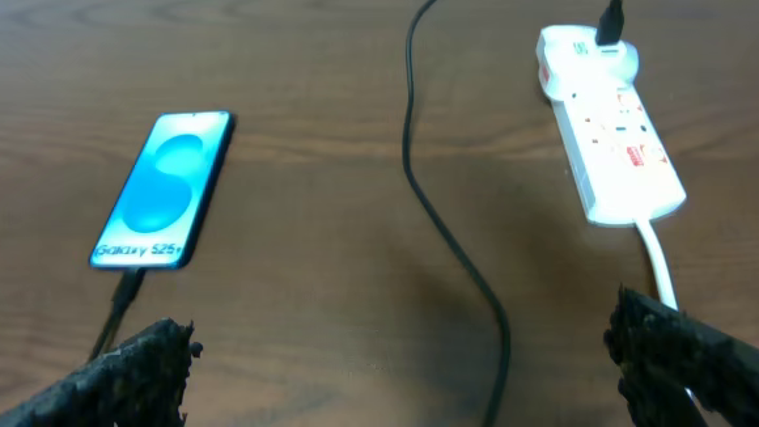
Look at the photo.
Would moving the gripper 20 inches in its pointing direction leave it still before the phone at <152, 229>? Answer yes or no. no
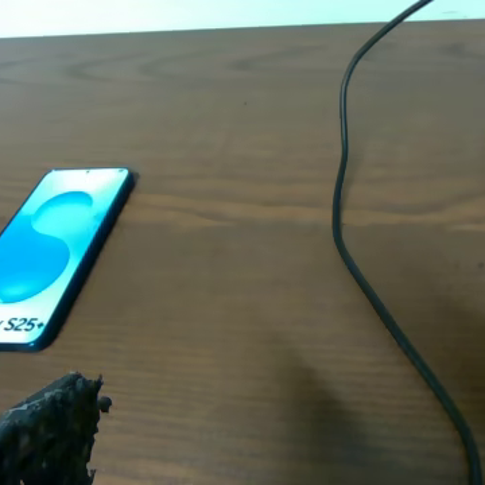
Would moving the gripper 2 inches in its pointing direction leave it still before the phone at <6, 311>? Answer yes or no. yes
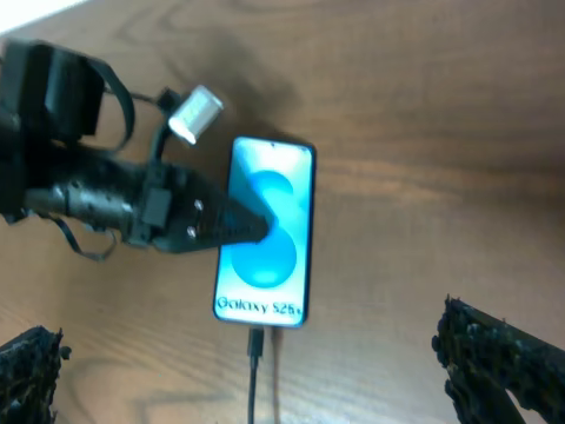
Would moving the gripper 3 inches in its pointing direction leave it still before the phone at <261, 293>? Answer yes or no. yes
